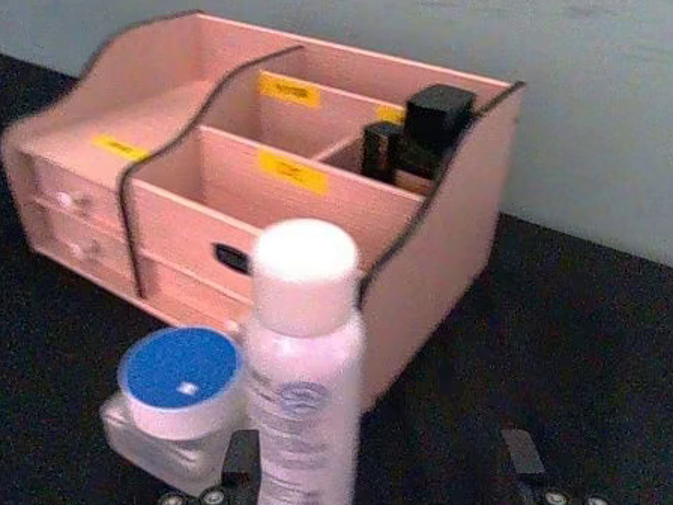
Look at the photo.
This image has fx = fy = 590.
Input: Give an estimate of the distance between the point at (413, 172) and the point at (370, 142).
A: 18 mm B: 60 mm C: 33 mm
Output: C
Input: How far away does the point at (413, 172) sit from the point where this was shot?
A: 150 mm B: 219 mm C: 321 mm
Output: C
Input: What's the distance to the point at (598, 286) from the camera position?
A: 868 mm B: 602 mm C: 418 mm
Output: C
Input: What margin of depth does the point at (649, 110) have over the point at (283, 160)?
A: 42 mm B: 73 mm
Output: B
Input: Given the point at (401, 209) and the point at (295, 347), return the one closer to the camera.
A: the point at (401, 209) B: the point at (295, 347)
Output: B
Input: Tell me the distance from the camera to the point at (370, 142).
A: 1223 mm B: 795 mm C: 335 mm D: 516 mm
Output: C
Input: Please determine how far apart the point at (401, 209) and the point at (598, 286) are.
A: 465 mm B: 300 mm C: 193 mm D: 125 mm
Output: C
